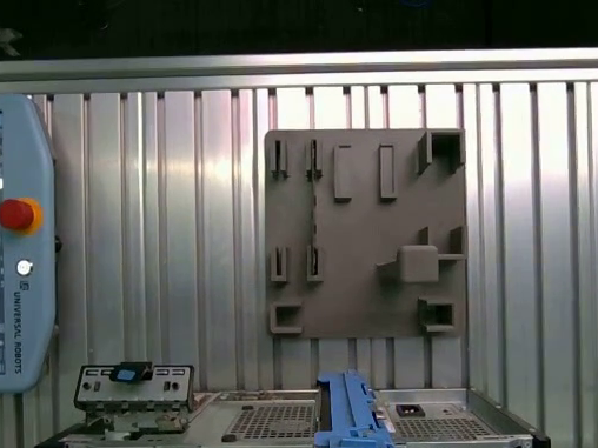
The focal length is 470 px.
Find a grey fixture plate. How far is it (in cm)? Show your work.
Position in the image: (366, 234)
Opposite edges: (365, 131), (365, 336)
Size in the image = 336 - 131 = 205 px
Real size ~ 21.3 cm
Depth = focal length * real size / size in the image = 470 * 21.3 / 205 = 48.8 cm
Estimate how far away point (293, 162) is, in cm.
48.2
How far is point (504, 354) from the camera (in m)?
0.493
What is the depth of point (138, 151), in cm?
49.1
